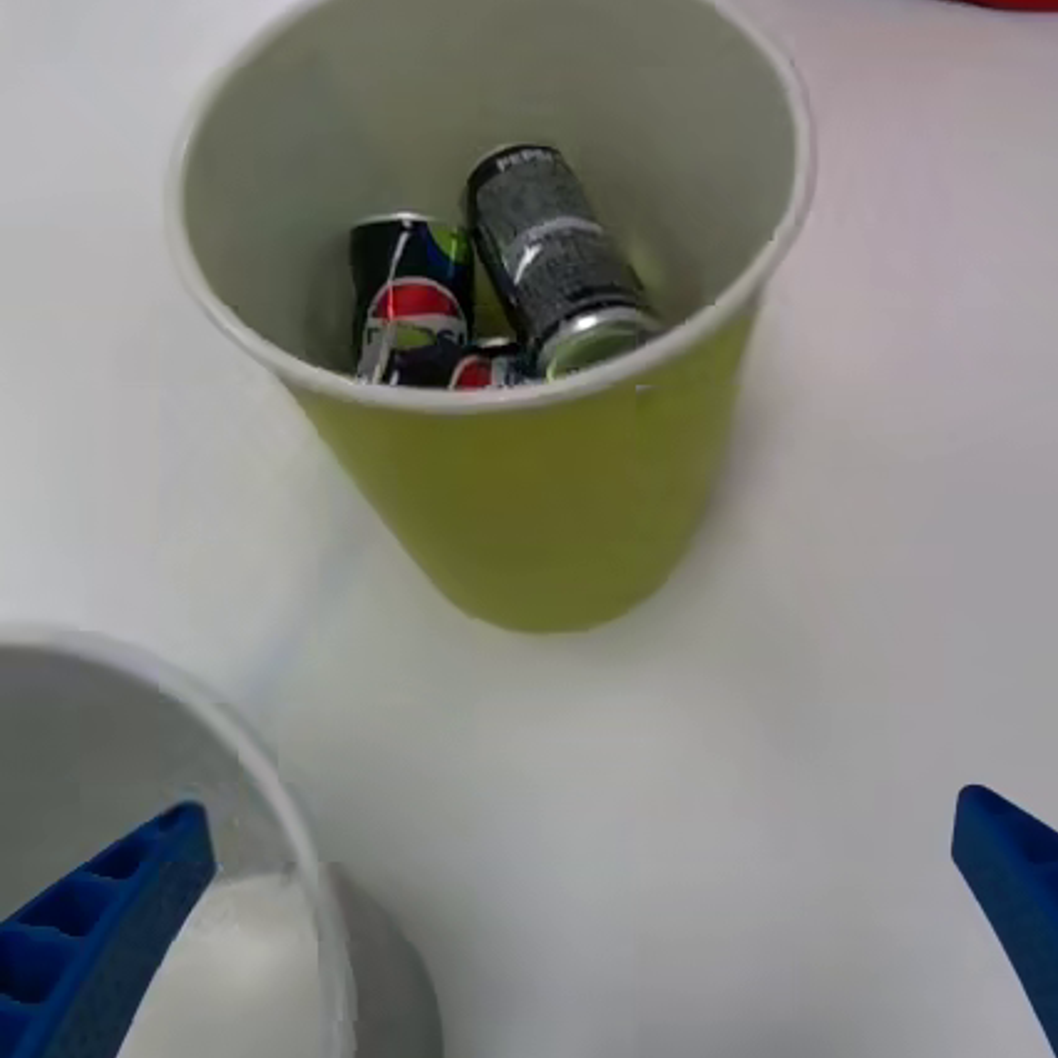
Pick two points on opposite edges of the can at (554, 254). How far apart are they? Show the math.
True span ≈ 4.9 cm
Opposite edges: (494, 284), (605, 229)
Span in pixels = sqrt((605 - 494)^2 + (284 - 229)^2) = 124 px
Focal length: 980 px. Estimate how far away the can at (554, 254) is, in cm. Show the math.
Depth = focal length * true span / span in pixels = 980 * 4.9 / 124 = 38.7 cm
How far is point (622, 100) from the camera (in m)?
0.388
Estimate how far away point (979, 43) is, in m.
0.638
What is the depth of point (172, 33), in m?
0.693
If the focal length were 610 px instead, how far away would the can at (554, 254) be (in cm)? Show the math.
Depth = focal length * true span / span in pixels = 610 * 4.9 / 124 = 24.1 cm
